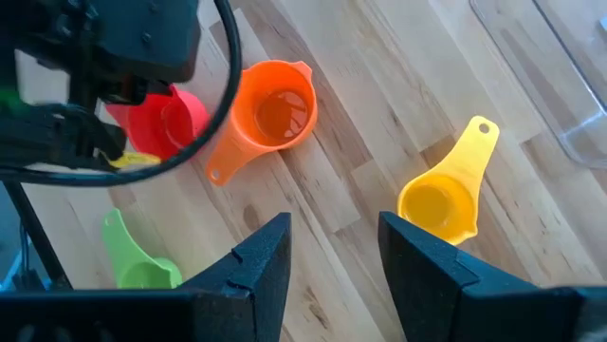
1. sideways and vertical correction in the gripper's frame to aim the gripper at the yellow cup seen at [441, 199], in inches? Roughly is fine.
right: 5 in and down: 3 in
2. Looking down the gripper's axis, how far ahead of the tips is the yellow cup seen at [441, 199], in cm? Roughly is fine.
19 cm
